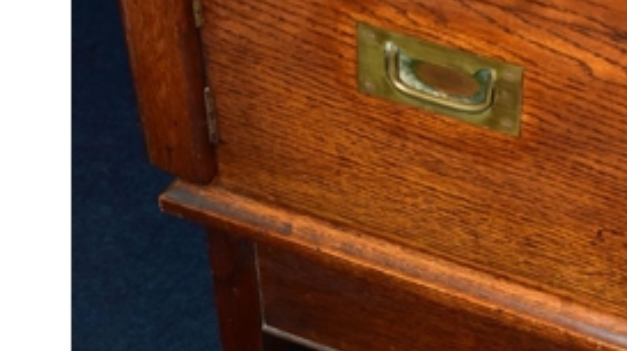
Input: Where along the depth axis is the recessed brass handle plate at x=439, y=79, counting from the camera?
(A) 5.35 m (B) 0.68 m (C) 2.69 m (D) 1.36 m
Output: D
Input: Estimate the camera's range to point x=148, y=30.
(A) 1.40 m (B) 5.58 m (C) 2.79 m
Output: A
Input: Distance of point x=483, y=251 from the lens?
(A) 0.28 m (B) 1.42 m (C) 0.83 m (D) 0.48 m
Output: B
